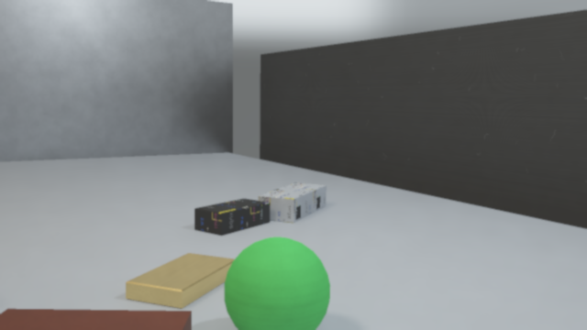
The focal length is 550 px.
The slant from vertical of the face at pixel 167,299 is 0 deg.
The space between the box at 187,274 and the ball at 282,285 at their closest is 0.05 meters.
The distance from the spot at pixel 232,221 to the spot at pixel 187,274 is 0.17 meters.
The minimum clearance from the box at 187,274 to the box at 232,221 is 0.10 meters.
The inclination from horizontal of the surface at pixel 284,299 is 77 deg.
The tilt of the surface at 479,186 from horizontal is 90 deg.
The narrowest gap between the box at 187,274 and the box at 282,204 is 0.18 meters.
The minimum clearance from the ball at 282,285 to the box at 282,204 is 0.26 meters.
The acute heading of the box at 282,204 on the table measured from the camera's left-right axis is 68 deg.
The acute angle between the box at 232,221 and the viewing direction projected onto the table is 36 deg.
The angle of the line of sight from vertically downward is 83 deg.
